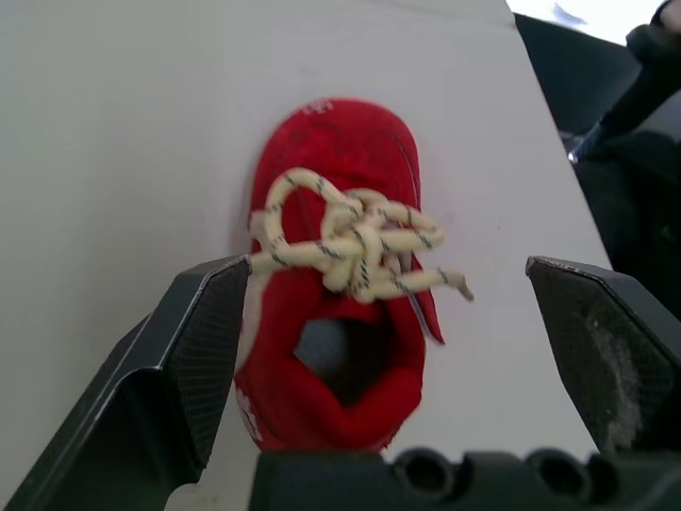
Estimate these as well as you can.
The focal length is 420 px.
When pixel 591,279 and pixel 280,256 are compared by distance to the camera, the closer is pixel 591,279.
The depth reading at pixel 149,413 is 61 millimeters.
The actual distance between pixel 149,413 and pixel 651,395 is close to 75 millimeters.
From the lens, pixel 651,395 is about 62 millimeters away.
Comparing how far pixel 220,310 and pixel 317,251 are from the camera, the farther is pixel 317,251.
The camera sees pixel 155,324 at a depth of 65 millimeters.
